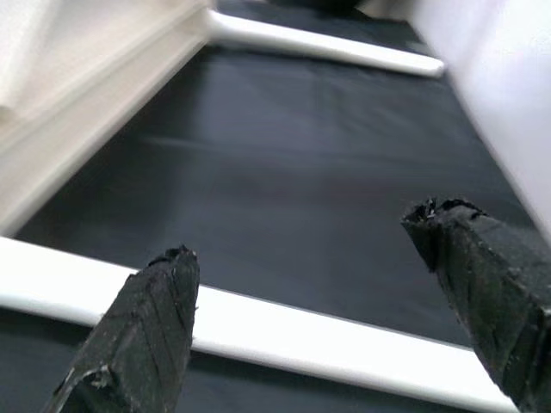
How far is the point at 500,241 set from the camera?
0.073 metres

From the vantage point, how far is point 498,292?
69 millimetres

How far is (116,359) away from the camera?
0.061 metres

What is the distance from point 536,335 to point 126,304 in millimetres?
77

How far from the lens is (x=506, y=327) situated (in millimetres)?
67

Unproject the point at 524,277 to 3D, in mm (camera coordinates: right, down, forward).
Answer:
(45, 14, 63)

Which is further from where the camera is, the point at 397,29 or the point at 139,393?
the point at 397,29

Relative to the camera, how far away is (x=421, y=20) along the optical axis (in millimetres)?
817

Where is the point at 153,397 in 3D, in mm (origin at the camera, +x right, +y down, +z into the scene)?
(-24, 38, 68)

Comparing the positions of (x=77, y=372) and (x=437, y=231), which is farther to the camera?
(x=437, y=231)

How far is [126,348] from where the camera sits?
0.208 feet

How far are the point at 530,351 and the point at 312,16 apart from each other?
2.911ft

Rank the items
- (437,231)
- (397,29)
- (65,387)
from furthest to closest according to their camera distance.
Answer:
1. (397,29)
2. (437,231)
3. (65,387)

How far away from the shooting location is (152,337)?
0.236ft

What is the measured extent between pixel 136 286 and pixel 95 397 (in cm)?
2.4

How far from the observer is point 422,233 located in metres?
0.090
